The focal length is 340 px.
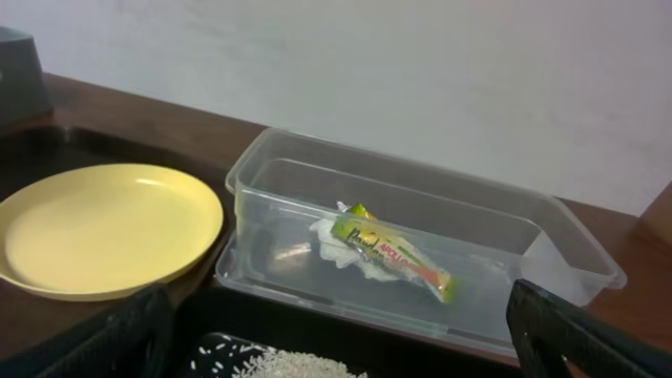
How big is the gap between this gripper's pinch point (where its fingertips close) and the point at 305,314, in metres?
0.166

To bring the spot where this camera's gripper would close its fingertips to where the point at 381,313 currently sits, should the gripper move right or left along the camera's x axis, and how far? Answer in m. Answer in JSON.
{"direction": "right", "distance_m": 0.044}

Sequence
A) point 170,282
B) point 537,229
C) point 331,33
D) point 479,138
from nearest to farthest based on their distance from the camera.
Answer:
point 170,282 < point 537,229 < point 331,33 < point 479,138

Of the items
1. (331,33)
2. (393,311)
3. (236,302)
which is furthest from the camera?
(331,33)

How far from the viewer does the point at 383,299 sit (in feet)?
1.038

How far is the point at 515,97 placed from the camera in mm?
544

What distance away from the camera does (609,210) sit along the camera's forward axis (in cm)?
61.7

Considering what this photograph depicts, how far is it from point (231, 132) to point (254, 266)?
1.032 ft

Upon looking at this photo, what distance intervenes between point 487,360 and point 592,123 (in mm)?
492

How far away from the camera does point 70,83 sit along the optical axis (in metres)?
0.606

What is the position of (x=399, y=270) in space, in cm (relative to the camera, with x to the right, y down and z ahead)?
(6.3, 7.9, 32.4)

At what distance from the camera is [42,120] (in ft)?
1.561

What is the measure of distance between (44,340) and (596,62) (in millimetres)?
714

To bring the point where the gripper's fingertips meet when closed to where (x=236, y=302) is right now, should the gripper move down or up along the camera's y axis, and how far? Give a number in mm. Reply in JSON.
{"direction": "down", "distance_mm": 50}

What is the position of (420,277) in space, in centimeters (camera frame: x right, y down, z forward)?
(8.3, 8.6, 32.4)

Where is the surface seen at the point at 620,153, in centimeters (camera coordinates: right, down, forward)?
(48.2, -5.7, 56.6)

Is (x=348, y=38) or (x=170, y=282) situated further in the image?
(x=348, y=38)

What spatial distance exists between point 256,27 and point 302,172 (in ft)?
1.007

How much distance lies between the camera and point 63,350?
0.203ft

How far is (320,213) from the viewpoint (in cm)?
28.7

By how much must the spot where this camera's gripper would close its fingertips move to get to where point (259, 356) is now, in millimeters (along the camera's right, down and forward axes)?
(-54, 90, 155)

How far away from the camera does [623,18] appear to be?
0.476m

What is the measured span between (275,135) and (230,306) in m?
0.169

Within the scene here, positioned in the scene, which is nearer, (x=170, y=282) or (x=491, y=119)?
(x=170, y=282)

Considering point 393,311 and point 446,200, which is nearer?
point 393,311

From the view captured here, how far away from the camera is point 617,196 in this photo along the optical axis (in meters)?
0.603

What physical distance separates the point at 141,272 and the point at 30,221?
12.0 cm
